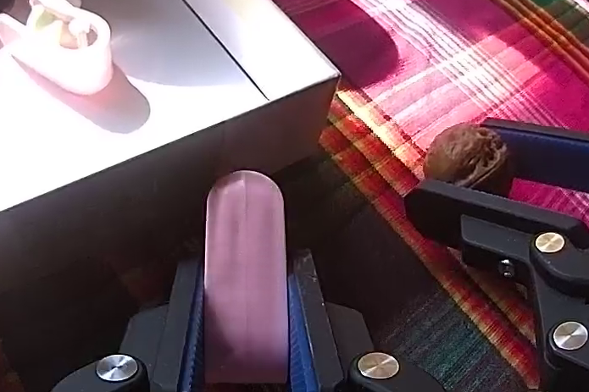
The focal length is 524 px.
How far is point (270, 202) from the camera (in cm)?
11.7
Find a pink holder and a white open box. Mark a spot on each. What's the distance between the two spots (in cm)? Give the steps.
Pink holder: pixel (66, 53), depth ≈ 15.9 cm
White open box: pixel (158, 150), depth ≈ 11.6 cm
Gap in the image plane ≈ 4.7 cm
Depth gap = 15.9 - 11.6 = 4.3 cm
Distance = sqrt(gap in the image plane^2 + depth gap^2) = sqrt(4.7^2 + 4.3^2) = 6.4 cm
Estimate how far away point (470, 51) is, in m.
0.21
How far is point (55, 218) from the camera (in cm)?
11.1
